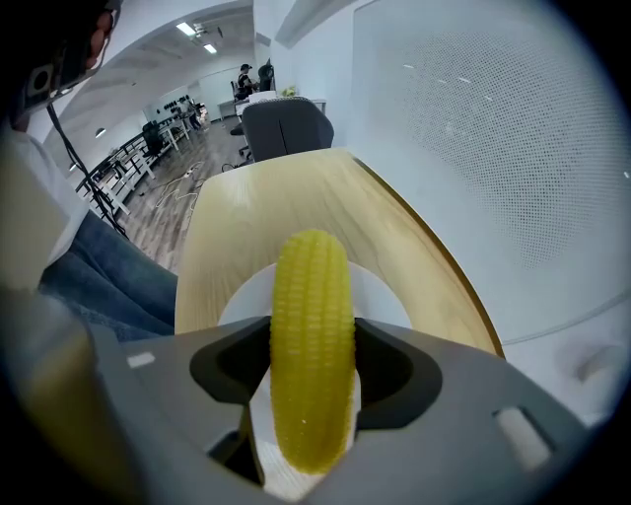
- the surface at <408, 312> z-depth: 11.3 centimeters
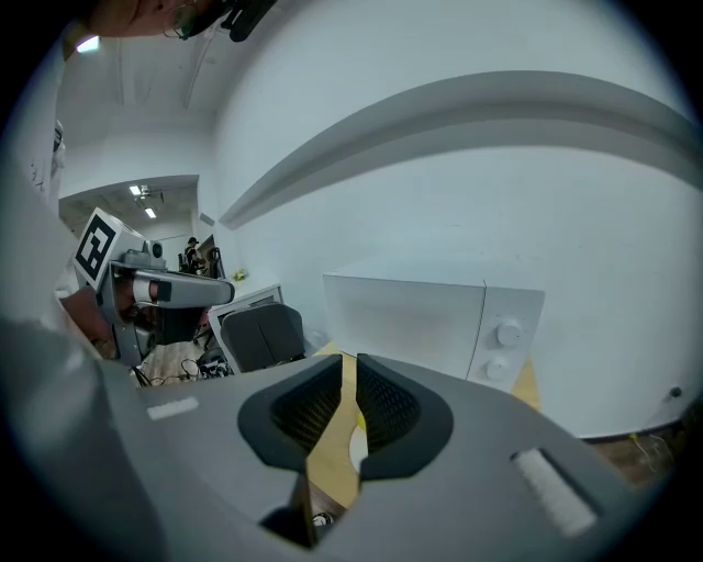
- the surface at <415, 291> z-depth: 28.6 centimeters
